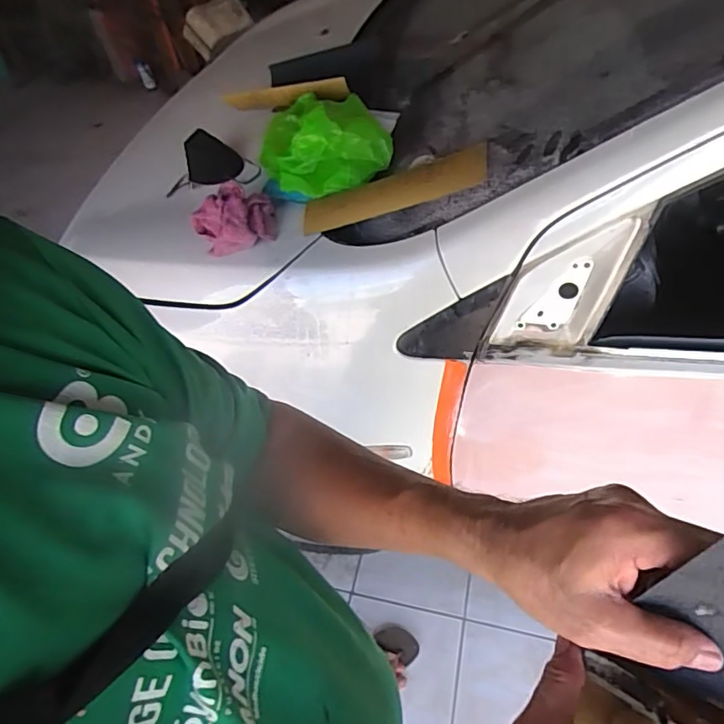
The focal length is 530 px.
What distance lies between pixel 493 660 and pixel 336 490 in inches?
45.79

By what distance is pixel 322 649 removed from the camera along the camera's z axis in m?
0.339

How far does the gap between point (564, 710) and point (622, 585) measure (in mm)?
80

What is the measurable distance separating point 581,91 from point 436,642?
4.145ft

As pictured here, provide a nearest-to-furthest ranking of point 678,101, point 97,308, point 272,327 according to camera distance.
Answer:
point 97,308 < point 678,101 < point 272,327

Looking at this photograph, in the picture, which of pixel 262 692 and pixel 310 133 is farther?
pixel 310 133

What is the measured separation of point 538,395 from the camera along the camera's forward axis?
0.757 meters

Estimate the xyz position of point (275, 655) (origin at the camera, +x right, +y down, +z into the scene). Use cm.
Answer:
(-4.8, 16.2, 29.2)

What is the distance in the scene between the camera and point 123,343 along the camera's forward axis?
10.65 inches

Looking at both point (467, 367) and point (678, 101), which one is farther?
point (467, 367)

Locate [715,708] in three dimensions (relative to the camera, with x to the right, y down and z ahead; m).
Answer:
(0.192, 0.188, 0.288)

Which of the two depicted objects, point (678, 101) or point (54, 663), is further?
point (678, 101)

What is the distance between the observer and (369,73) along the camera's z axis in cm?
112.2

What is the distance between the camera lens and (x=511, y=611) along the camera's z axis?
133.7cm

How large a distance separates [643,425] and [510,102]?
492mm

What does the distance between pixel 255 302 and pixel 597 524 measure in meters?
0.645

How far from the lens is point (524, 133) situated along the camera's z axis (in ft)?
2.235

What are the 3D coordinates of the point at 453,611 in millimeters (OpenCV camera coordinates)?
(241, 654, 1383)

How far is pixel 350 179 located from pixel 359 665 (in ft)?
2.206

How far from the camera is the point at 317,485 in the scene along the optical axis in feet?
1.293

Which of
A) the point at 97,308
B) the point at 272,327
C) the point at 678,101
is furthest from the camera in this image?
the point at 272,327

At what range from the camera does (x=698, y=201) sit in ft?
2.832

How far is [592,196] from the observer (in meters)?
0.585
